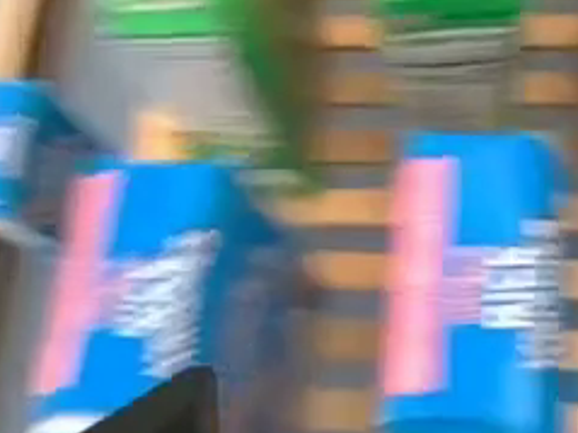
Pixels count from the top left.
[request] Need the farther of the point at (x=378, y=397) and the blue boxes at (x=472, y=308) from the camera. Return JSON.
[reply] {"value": "point at (x=378, y=397)"}
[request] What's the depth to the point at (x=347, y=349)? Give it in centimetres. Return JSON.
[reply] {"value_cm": 29.3}
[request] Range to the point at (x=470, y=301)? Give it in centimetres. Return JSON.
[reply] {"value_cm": 16.5}
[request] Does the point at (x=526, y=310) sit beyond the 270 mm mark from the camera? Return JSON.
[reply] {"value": false}
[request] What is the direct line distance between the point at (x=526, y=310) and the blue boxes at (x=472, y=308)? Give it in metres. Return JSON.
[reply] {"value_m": 0.011}
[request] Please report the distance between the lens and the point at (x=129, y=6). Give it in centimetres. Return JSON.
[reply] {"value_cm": 21.2}
